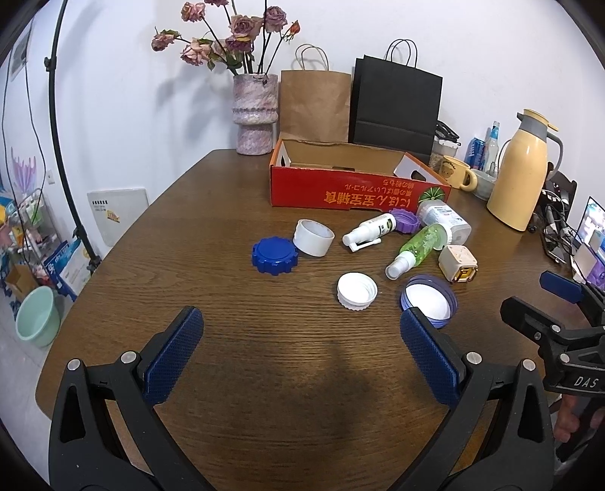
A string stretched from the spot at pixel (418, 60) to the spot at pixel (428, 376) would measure 847 mm.
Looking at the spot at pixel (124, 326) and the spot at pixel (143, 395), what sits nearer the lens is the spot at pixel (143, 395).
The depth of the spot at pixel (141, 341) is 164 mm.
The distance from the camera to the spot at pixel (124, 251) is 262 mm.
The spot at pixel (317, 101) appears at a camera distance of 577 mm.
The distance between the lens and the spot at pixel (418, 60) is 517 mm.
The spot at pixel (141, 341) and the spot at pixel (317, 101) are 668 mm apart.
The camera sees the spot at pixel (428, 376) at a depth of 71 mm.
